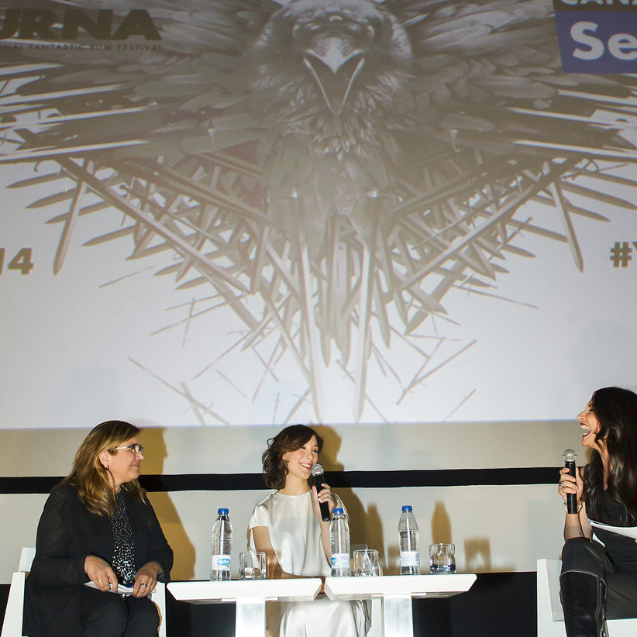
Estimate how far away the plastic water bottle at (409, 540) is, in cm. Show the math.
Edge pixels: (407, 505), (410, 575)
Actual span ≈ 18.6 cm
Span in the image = √((410 - 407)² + (575 - 505)²) = 70 px
Focal length ≈ 790 px
Depth = focal length × actual span / span in the image = 790 × 18.6 / 70 = 209.9 cm
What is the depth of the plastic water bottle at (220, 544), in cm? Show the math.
Edge pixels: (221, 508), (220, 581)
Actual span ≈ 19.8 cm
Span in the image = √((221 - 220)² + (581 - 508)²) = 73 px
Depth = focal length × actual span / span in the image = 790 × 19.8 / 73 = 214.3 cm
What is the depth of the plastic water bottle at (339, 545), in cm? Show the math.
Edge pixels: (338, 506), (341, 576)
Actual span ≈ 18.9 cm
Span in the image = √((341 - 338)² + (576 - 506)²) = 70 px
Depth = focal length × actual span / span in the image = 790 × 18.9 / 70 = 213.3 cm
